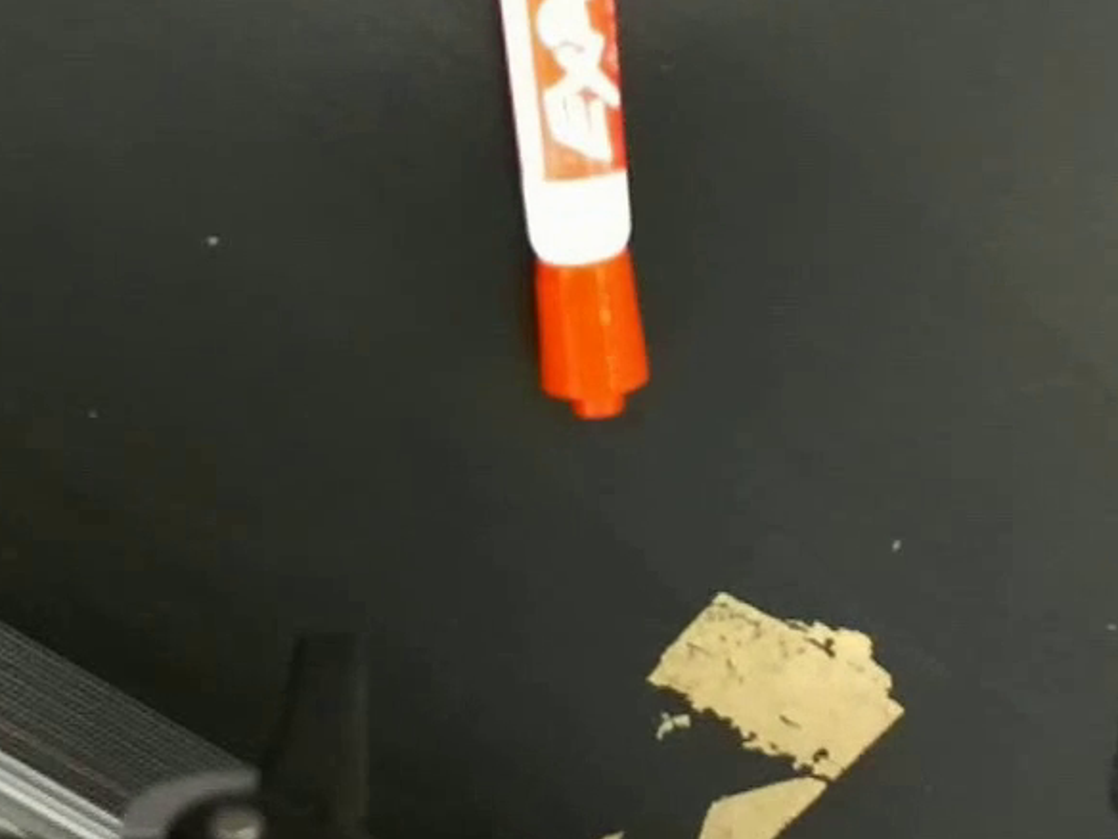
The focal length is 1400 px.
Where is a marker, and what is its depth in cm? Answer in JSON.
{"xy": [573, 121], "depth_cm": 22.9}
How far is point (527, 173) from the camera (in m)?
0.235
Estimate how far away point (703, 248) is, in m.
0.252
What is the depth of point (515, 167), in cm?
24.3
